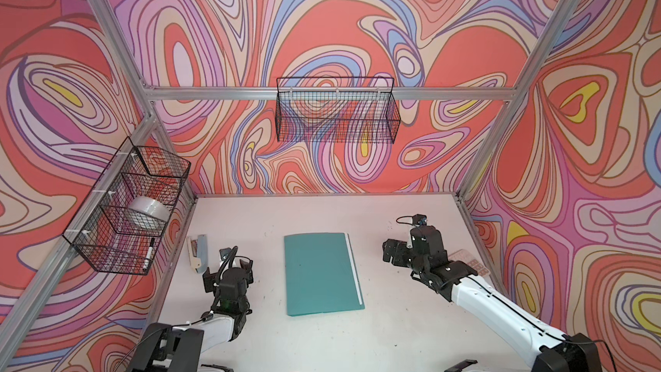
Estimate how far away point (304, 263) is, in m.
1.008
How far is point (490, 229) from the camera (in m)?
1.087
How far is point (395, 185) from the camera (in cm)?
126.0
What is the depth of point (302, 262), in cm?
100.9
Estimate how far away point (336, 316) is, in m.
0.889
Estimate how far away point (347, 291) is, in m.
0.939
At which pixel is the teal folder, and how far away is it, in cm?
(322, 275), 97.9 cm
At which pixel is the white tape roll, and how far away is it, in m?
(155, 208), 0.772 m
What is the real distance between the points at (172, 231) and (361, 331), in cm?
80.4
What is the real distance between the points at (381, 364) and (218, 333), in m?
0.485
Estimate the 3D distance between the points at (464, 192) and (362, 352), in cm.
85.2
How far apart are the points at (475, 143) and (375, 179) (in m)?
0.406
